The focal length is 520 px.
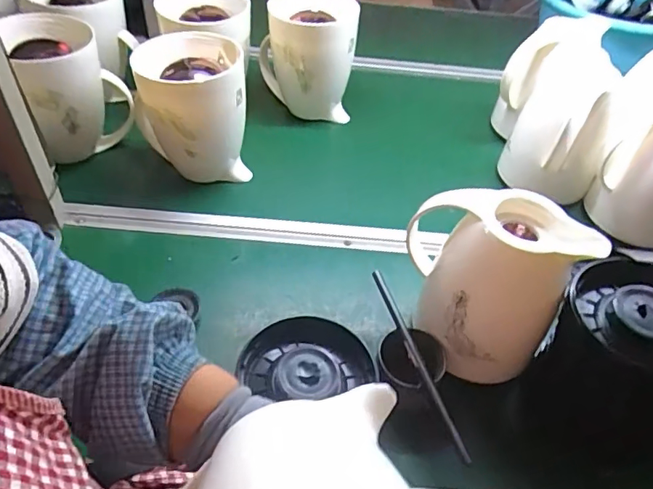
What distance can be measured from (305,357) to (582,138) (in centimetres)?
49.8

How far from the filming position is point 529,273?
49.3 centimetres

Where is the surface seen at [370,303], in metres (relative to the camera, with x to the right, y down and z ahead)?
(0.057, 0.076, 0.666)

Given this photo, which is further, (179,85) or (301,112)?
(301,112)

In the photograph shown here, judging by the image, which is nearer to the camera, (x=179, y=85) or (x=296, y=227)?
(x=179, y=85)

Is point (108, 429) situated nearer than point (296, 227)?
Yes

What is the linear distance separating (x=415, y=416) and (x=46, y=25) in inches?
26.42

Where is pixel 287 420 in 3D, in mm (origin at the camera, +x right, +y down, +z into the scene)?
(-24, 107, 314)

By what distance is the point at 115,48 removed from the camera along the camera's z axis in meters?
0.828

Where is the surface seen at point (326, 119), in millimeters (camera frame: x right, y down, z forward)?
(0, -224, 922)

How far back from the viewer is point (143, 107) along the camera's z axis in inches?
28.01

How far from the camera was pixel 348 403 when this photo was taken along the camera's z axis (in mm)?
320

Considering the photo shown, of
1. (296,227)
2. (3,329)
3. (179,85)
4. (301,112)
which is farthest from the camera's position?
(301,112)

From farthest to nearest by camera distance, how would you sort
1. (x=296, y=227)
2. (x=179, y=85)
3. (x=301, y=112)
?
(x=301, y=112)
(x=296, y=227)
(x=179, y=85)

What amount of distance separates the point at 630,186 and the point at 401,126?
1.237ft

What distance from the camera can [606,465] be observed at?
0.561 m

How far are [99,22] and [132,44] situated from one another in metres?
0.074

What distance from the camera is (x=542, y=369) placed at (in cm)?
59.5

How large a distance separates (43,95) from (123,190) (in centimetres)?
16.9

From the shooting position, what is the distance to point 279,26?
0.797 meters

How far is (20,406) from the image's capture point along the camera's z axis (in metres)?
0.274

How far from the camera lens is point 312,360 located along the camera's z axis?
21.06 inches

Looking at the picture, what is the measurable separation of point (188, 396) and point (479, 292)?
30.7 centimetres
